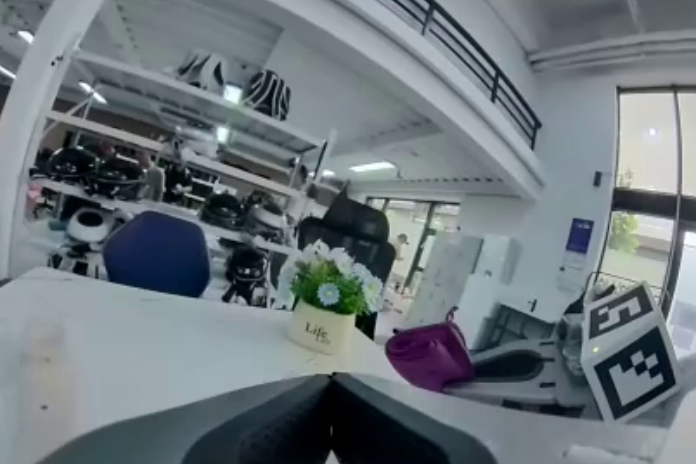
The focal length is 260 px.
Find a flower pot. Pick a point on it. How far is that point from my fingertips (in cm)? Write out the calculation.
Where the fingertips would meet: at (348, 362), depth ≈ 11.0 cm
Flower pot: at (317, 329), depth ≈ 44.6 cm
Ahead = object depth - fingertip depth = 44.6 - 11.0 = 33.6 cm
Right of the fingertips ≈ -3.0 cm
Down from the fingertips ≈ 10.2 cm
Distance = √(ahead² + right² + down²) = √(33.6² + (-3.0)² + 10.2²) = 35.2 cm
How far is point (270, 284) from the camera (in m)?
2.02
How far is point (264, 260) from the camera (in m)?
1.96
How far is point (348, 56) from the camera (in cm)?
182.7
